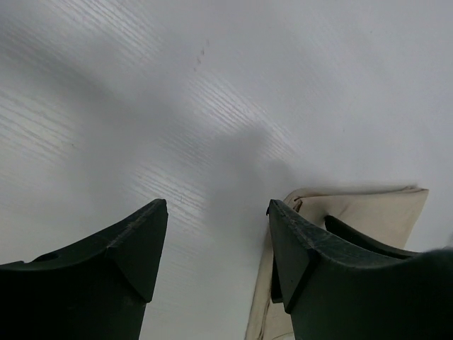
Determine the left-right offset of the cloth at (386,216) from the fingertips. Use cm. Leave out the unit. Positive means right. +23.8
